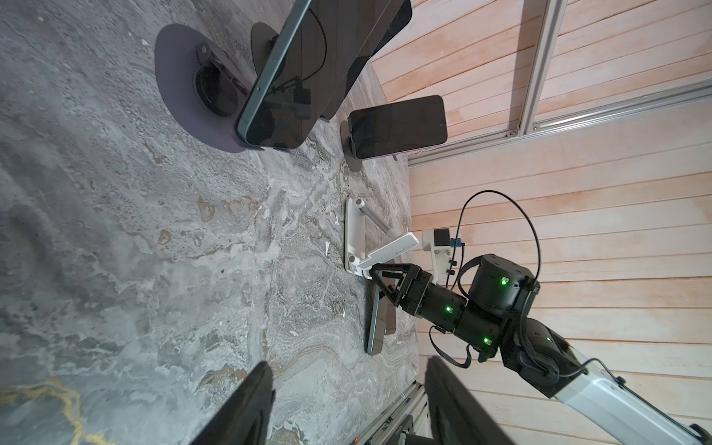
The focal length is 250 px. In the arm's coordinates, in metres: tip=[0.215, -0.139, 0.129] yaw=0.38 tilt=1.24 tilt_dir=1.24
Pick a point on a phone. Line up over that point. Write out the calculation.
Phone: at (396, 127)
Spot straight below the gripper: (161, 357)
Gap right in the picture ≈ 0.221 m
Gap up in the picture ≈ 0.281 m
Picture right, in the arm's axes = (cos(yaw), sin(yaw)) = (cos(0.38), sin(0.38)) = (0.929, 0.371)
Picture up, in the arm's axes = (-sin(yaw), cos(yaw)) = (-0.371, 0.929)
Move = gap right · picture right + gap up · picture up = 0.221 · (0.929, 0.371) + 0.281 · (-0.371, 0.929) = (0.101, 0.343) m
Goal = tip + move = (0.215, -0.139) + (0.101, 0.343) = (0.316, 0.204) m
Distance to move = √(0.101² + 0.343²) = 0.358 m
Lined up before moving (within 0.02 m)? 0.358 ≥ 0.02, so no
